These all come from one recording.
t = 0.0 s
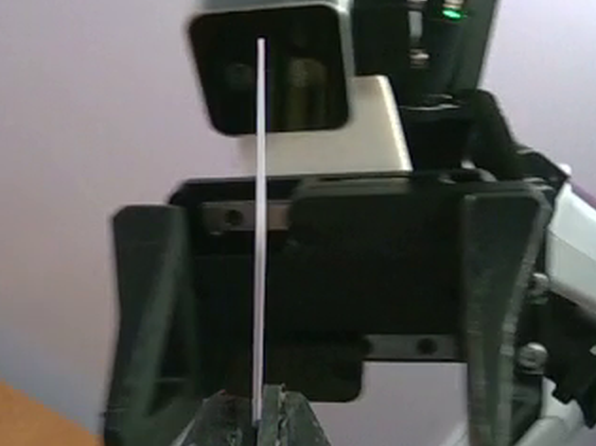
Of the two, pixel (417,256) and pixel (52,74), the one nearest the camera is pixel (417,256).
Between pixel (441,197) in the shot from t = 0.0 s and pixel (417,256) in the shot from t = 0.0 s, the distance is 2 cm.
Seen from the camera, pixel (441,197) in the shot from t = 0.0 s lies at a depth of 21 cm.
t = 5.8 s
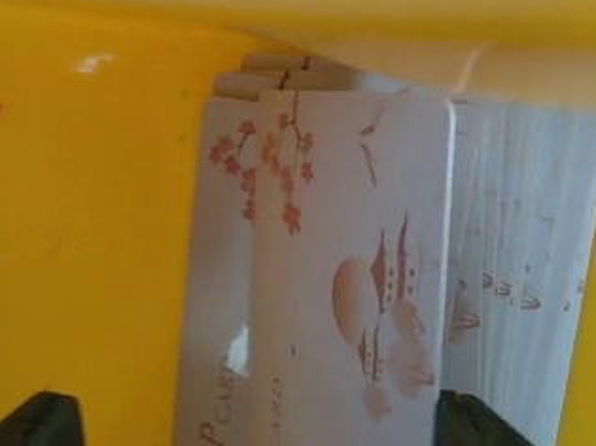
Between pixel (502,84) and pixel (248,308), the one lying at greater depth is pixel (248,308).
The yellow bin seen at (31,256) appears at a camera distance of 11 cm.
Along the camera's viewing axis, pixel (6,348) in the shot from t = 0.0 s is 83 cm out.
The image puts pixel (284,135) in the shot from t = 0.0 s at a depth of 22 cm.
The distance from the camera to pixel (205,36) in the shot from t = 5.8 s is 13 cm.
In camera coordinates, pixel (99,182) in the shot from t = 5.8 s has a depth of 12 cm.
